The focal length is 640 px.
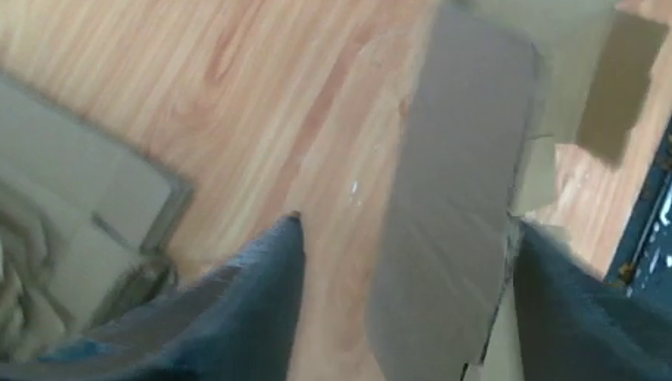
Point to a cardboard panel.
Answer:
(455,205)

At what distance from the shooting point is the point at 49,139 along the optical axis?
52.1cm

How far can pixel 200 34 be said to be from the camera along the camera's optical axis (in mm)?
552

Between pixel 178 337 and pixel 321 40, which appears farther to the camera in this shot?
pixel 321 40

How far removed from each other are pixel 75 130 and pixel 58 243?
3.45 inches

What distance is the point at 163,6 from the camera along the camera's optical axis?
0.559 meters

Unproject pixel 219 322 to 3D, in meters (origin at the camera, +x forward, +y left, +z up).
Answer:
(0.089, 0.015, -0.018)

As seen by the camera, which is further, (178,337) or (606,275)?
(606,275)

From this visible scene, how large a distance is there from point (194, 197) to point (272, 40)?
146 millimetres

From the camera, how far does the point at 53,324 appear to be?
48.6cm

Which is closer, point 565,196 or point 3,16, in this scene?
point 565,196

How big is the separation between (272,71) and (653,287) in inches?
14.07

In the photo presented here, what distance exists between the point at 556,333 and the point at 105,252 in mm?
447

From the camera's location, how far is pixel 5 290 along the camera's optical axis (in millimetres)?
467

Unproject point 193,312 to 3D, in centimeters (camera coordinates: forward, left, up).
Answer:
(9.1, 1.9, -1.7)

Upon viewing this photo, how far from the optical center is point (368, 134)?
1.722 feet

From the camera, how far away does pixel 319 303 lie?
0.510m

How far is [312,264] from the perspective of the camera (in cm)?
51.5
